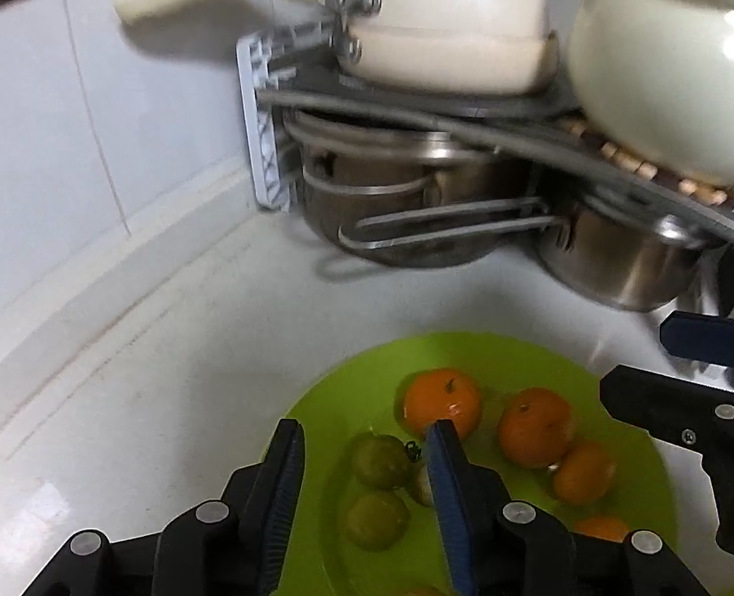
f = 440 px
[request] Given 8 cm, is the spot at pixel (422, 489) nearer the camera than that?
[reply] nope
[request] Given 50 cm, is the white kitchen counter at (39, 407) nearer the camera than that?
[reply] yep
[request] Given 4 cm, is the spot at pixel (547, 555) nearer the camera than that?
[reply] nope
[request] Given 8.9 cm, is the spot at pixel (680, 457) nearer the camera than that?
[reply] nope
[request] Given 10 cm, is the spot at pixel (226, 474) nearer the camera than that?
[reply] nope
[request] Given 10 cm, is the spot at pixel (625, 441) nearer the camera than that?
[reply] nope
